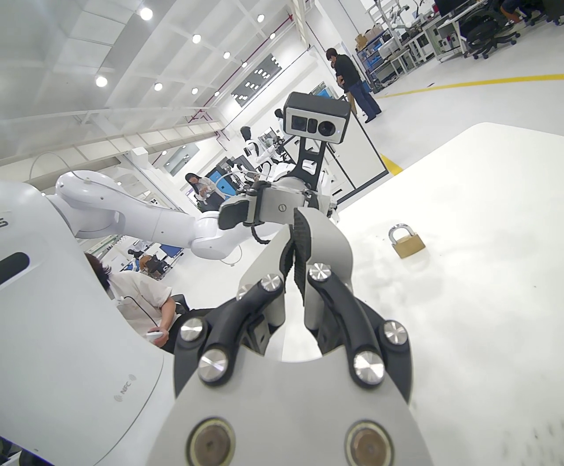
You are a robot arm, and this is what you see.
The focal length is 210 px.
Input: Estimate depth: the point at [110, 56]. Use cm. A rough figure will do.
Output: 318
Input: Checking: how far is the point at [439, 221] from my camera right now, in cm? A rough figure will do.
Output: 37
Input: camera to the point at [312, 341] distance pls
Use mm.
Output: 361
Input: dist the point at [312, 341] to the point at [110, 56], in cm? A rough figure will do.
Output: 513
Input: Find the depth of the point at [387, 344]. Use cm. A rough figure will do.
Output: 7
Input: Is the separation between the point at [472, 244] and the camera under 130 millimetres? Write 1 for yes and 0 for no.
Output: 0
